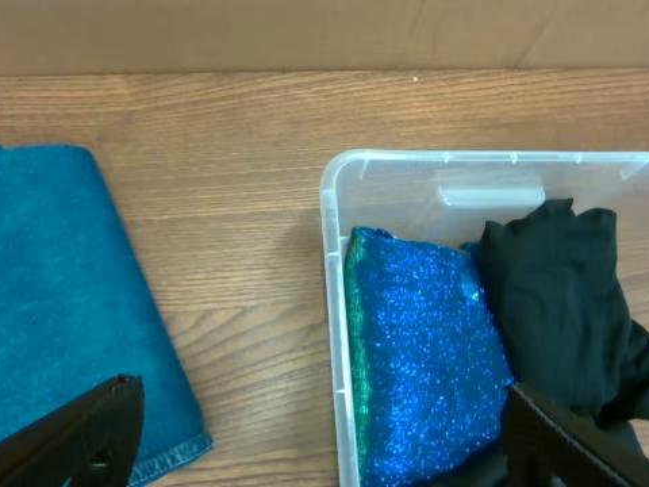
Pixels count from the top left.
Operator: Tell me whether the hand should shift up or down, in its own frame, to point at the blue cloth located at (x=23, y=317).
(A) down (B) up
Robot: (A)
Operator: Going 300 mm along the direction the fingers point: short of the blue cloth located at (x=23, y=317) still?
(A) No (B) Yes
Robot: (A)
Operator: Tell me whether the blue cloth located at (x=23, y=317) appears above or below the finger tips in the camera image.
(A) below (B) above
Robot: (B)
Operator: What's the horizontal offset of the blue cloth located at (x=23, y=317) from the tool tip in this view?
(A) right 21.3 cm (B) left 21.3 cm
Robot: (B)
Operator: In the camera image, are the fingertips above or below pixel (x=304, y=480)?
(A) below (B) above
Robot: (B)
